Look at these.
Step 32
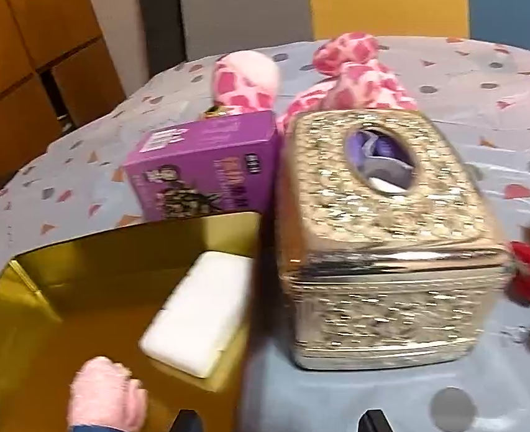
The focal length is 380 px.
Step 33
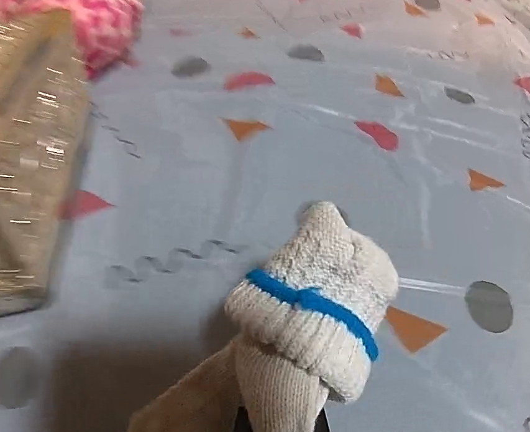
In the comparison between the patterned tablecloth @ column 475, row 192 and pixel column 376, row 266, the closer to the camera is pixel column 376, row 266.
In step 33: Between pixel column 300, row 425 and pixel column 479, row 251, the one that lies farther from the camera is pixel column 479, row 251.
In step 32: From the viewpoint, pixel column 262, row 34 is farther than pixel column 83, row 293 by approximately 61.5 cm.
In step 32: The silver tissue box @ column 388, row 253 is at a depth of 16.5 cm.
